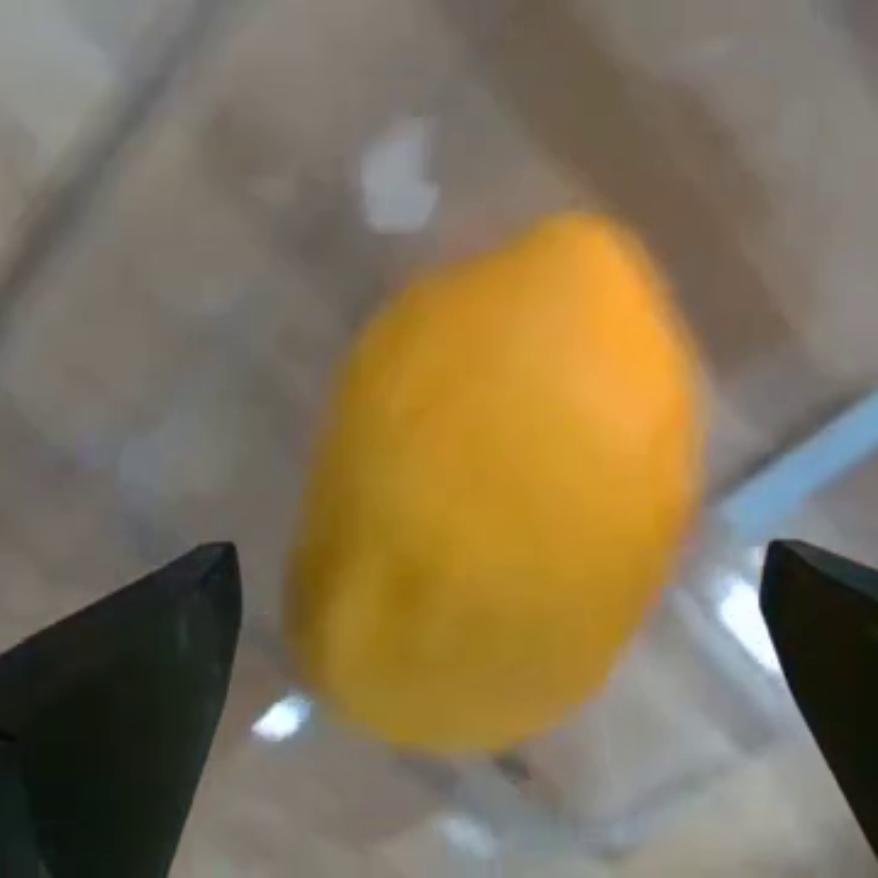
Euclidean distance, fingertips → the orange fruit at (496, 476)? 21 mm
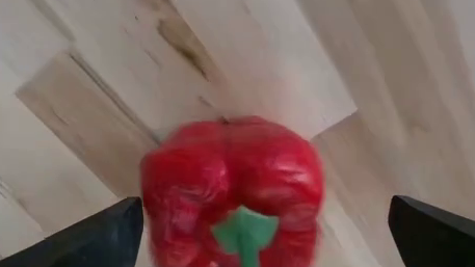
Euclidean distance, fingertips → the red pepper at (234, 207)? 13 mm
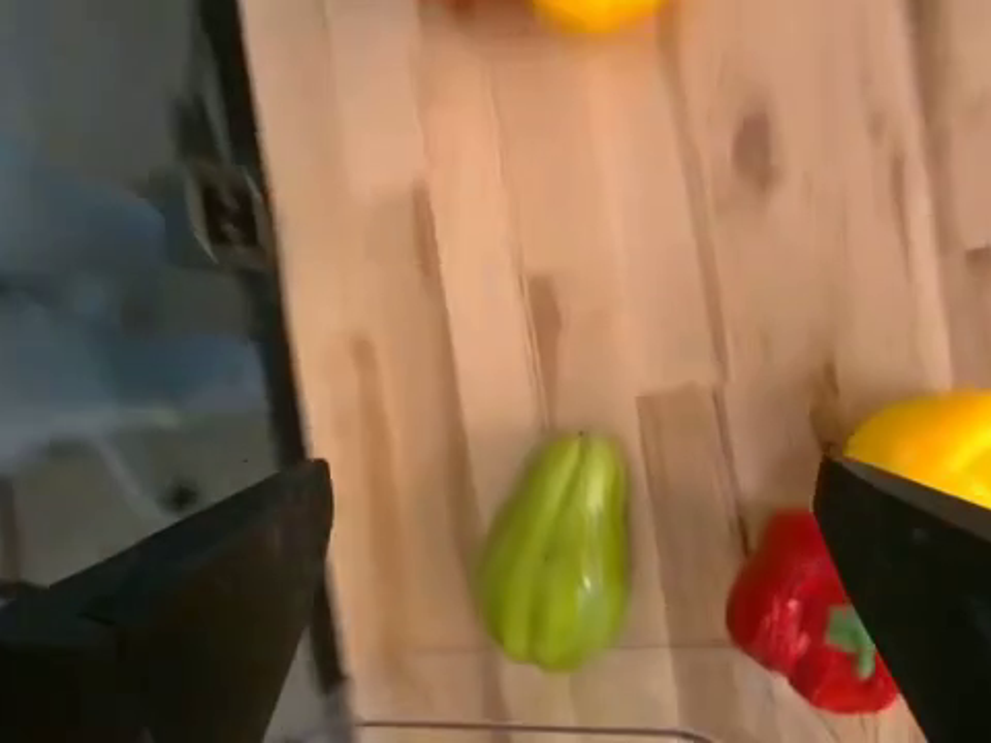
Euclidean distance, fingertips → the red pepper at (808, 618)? 168 mm
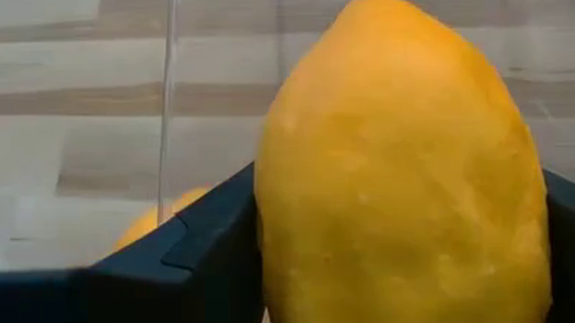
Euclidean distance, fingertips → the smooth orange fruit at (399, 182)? 39 mm
